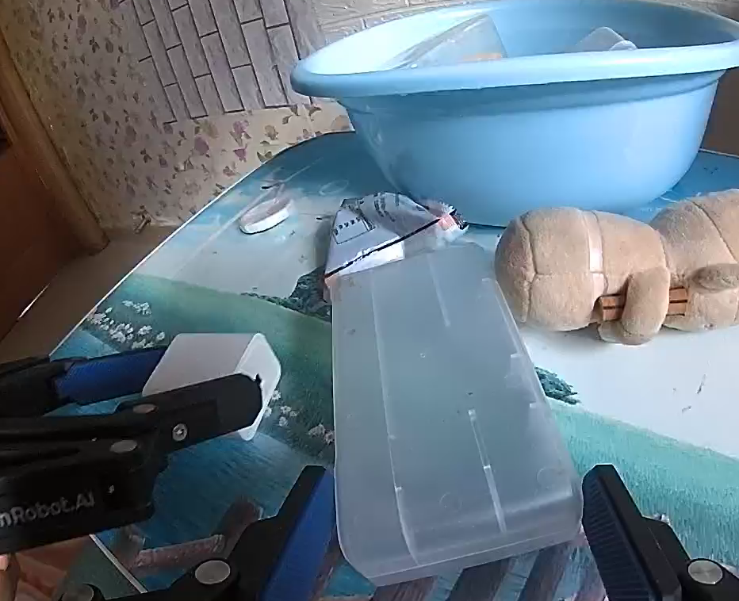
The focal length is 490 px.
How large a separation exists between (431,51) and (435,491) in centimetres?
20.3

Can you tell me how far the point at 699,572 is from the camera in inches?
2.26

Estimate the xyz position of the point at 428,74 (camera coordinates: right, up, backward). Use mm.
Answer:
(17, 77, -151)

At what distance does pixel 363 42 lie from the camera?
29.4 centimetres

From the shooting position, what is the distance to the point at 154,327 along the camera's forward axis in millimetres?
261

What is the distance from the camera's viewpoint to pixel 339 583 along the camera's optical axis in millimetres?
121

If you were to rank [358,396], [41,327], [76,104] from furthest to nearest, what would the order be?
[41,327]
[76,104]
[358,396]

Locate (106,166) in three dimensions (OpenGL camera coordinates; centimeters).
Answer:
(-100.1, 51.4, -159.4)

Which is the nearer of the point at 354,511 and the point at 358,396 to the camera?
the point at 354,511

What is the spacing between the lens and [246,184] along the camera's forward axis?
39.5 cm

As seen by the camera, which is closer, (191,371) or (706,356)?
(706,356)

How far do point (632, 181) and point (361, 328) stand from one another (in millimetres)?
135

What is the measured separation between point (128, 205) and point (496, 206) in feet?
5.984

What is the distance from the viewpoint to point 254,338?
176 millimetres

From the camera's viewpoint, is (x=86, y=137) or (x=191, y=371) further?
(x=86, y=137)

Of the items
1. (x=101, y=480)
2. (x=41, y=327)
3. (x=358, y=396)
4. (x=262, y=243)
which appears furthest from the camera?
(x=41, y=327)

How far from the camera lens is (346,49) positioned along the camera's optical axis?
0.282m

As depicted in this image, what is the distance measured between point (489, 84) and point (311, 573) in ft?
0.479

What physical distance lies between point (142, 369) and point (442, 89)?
163 mm

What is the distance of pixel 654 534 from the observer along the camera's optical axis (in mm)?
71

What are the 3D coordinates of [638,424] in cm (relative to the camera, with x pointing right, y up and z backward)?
(8.3, -3.8, -13.1)

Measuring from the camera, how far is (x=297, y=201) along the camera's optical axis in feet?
1.072

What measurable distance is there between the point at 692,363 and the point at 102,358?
0.231 metres
